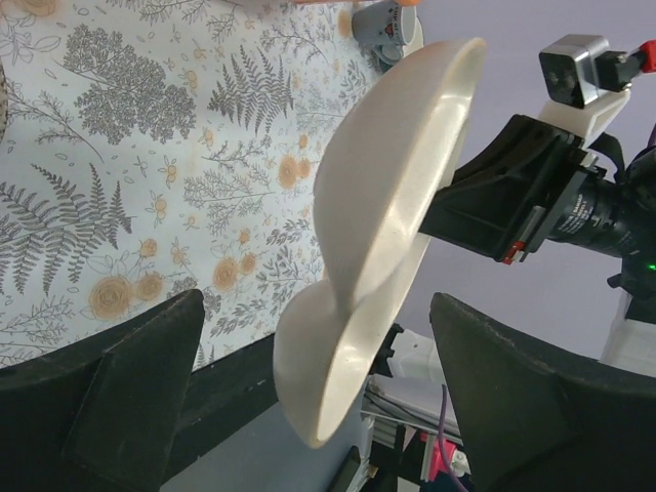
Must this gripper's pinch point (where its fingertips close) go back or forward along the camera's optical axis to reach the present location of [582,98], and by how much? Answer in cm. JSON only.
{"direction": "forward", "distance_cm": 12.1}

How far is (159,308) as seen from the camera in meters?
0.122

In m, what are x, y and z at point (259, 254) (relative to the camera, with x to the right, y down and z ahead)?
(-0.081, 0.007, 0.540)

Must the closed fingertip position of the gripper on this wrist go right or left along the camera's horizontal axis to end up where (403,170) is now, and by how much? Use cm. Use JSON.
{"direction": "right", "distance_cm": 2.7}

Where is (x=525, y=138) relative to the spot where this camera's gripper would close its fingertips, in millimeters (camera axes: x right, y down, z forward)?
(146, -96, 131)

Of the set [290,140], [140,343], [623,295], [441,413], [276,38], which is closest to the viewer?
[140,343]

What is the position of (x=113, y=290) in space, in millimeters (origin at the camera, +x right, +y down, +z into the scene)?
(-189, 37, 365)

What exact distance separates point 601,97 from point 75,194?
1.303 feet

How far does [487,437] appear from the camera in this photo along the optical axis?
98 millimetres

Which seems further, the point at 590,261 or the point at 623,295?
the point at 590,261

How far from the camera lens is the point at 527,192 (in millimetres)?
282

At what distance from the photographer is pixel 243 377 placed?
0.553 m

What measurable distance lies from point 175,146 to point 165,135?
15mm

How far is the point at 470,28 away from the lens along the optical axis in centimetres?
80.1

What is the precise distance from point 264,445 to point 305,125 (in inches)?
19.49

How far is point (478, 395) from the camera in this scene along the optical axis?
0.338ft

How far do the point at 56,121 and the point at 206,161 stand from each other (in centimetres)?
15.4

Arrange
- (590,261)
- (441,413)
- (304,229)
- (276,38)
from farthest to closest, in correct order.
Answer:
(441,413) → (590,261) → (304,229) → (276,38)

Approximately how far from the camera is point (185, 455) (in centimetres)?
47.8

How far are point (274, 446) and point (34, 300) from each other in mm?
471

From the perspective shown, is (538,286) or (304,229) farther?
(538,286)

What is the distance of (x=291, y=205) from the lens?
58.5 cm

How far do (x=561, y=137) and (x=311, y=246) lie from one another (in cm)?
42.8

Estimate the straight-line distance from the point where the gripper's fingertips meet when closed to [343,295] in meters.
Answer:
0.024

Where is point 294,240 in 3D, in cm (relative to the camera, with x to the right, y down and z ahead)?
(-3.8, -1.4, 60.8)

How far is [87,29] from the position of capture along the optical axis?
12.19 inches

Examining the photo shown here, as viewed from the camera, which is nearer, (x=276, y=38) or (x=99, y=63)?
(x=99, y=63)
